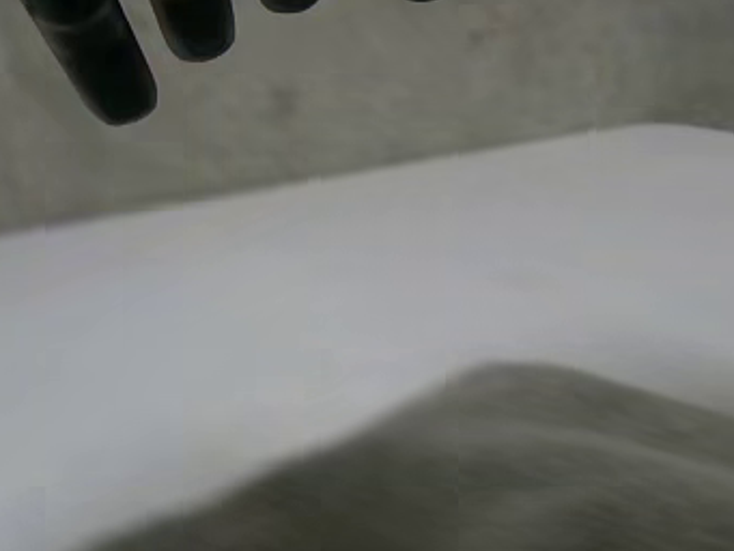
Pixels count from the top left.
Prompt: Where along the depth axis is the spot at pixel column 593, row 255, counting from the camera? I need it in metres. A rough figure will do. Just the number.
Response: 0.49

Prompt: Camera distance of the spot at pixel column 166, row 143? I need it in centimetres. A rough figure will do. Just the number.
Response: 71

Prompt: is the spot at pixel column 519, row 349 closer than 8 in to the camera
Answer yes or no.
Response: No

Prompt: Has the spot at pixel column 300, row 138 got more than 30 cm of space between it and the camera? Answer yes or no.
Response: Yes

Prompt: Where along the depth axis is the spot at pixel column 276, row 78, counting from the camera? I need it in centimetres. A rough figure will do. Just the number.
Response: 73

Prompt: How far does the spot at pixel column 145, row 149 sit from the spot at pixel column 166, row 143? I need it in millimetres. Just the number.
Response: 18

